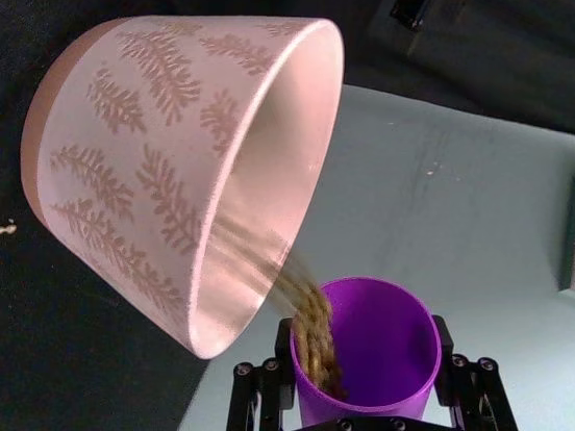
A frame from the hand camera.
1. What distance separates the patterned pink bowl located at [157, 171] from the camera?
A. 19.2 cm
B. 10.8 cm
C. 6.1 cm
B
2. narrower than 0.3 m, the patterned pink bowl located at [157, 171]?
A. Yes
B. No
A
